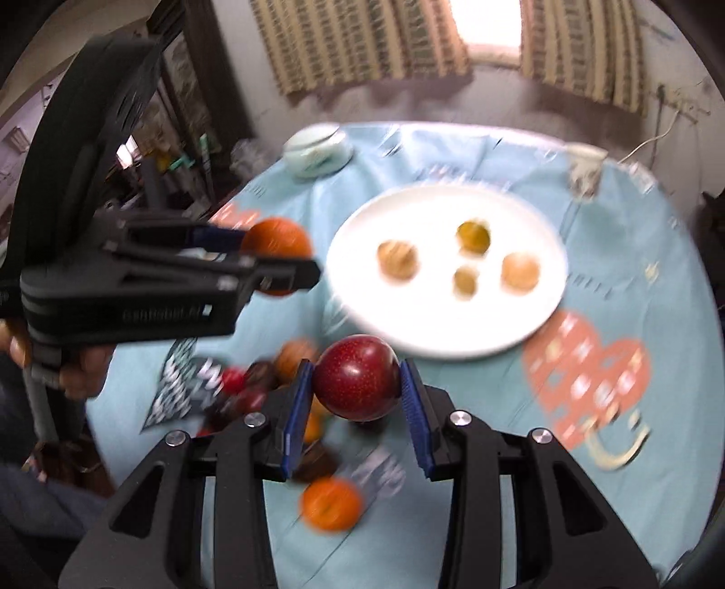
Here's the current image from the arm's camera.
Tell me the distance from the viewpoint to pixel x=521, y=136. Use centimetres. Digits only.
45.9

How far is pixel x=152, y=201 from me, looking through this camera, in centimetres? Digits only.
159.6

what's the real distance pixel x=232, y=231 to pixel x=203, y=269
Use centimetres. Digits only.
7.6

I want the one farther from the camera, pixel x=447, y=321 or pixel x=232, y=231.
pixel x=447, y=321

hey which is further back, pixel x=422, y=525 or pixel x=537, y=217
pixel x=537, y=217

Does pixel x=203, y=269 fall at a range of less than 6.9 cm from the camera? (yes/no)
no

